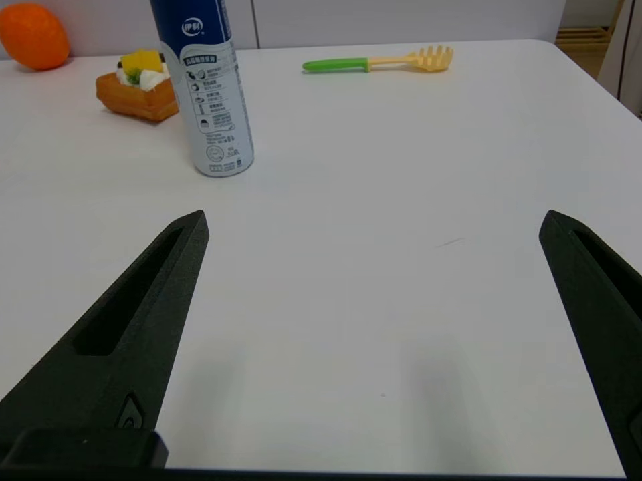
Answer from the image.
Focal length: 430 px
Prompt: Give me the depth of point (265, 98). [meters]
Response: Approximately 0.441 m.

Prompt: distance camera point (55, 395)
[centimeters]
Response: Approximately 7.1 cm.

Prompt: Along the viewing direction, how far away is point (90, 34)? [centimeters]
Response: Approximately 58.2 cm.

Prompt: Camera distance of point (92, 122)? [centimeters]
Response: Approximately 43.0 cm.

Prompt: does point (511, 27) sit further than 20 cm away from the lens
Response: Yes.

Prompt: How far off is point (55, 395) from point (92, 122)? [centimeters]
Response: Approximately 42.6 cm.

